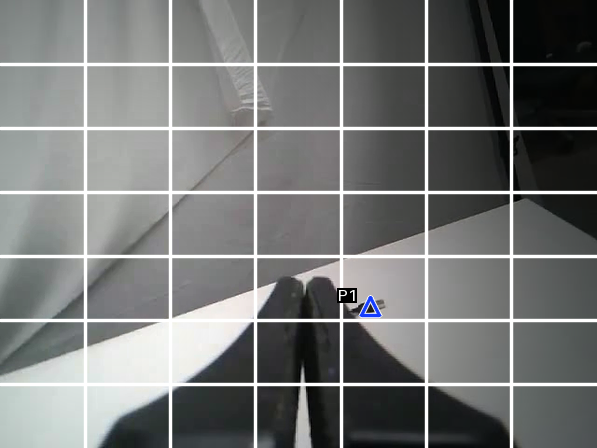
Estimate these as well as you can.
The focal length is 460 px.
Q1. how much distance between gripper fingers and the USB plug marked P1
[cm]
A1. 42.5 cm.

